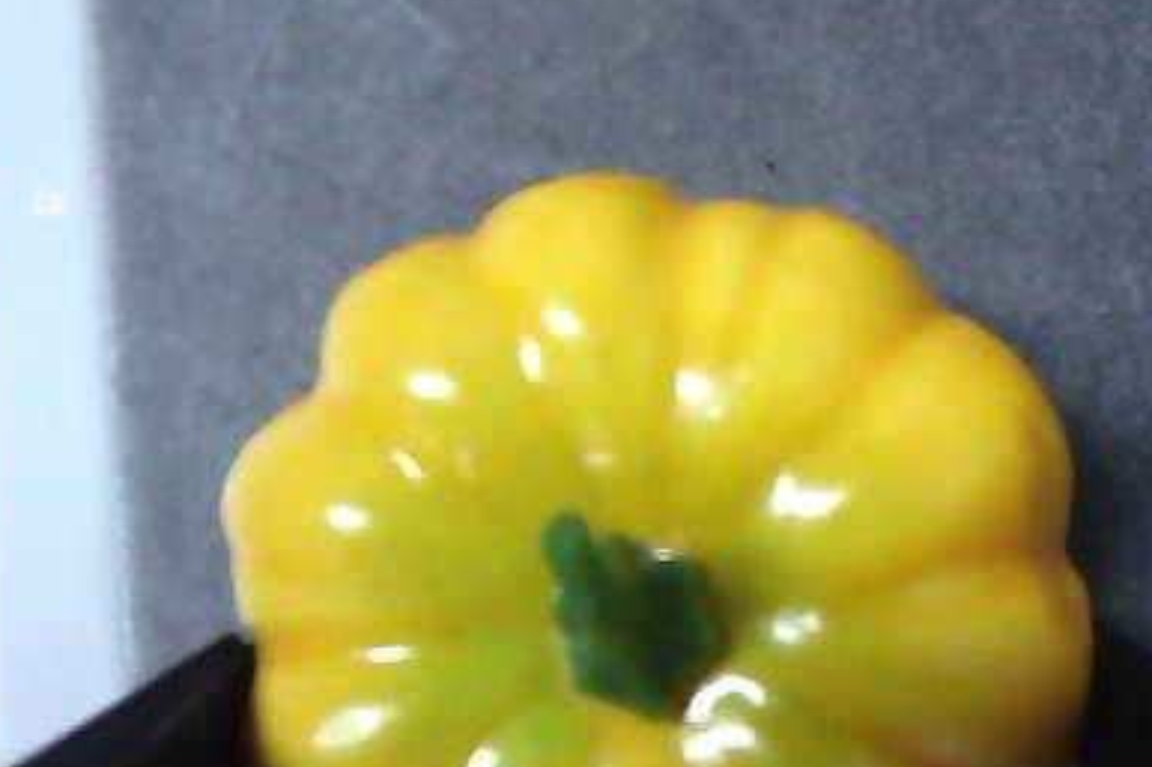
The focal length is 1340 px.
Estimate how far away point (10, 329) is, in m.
0.17
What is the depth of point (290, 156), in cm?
16.8
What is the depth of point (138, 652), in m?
0.16
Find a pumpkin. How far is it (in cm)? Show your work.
Pixel: (655, 613)
Edges: (261, 674), (1066, 563)
Apparent size = √((1066 - 261)² + (674 - 563)²) = 813 px
Physical size ≈ 6.5 cm
Depth = focal length · physical size / apparent size = 1340 · 6.5 / 813 = 10.7 cm
